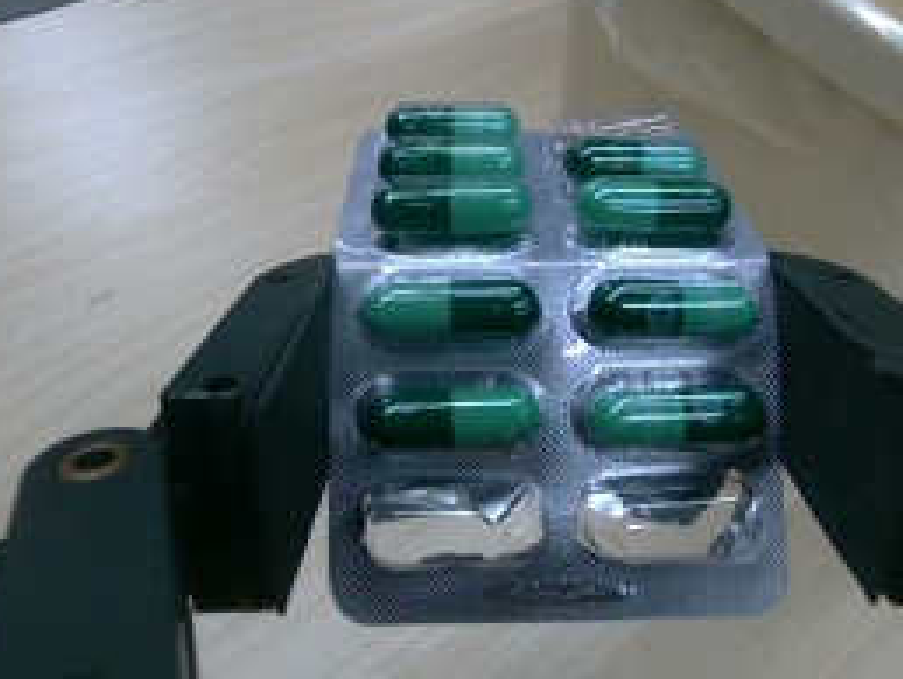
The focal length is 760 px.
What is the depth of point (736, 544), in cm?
8.8
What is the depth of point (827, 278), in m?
0.094
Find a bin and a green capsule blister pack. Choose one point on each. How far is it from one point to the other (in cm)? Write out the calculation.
Bin: pixel (869, 85), depth ~ 16.5 cm
Green capsule blister pack: pixel (554, 484), depth ~ 8.9 cm
Offset in the image plane ~ 9.9 cm
Depth offset = 16.5 - 8.9 = 7.6 cm
Total distance = sqrt(offset in the image plane**2 + depth offset**2) = sqrt(9.9**2 + 7.6**2) = 12.5 cm
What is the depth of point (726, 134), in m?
0.213
